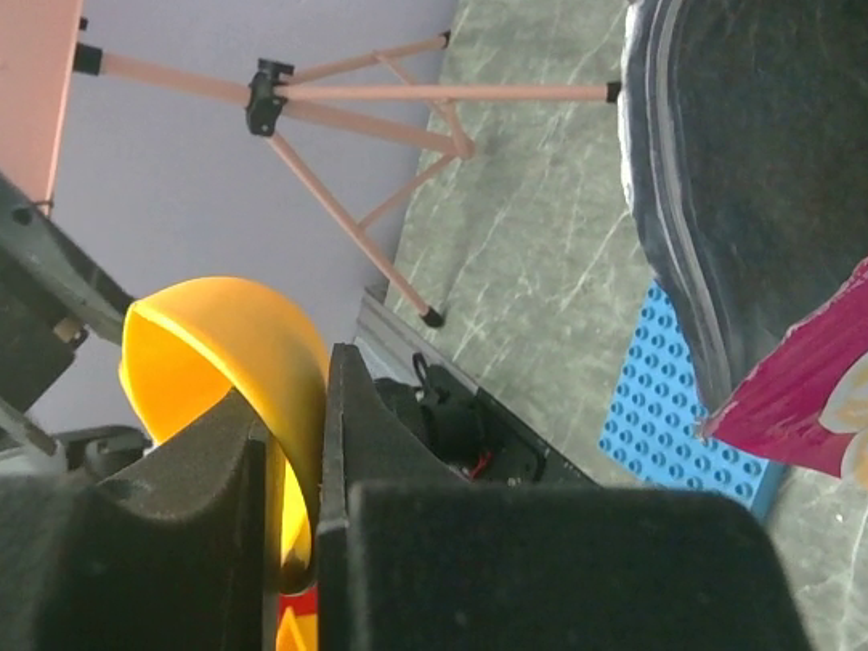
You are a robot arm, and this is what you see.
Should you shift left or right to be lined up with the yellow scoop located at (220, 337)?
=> left
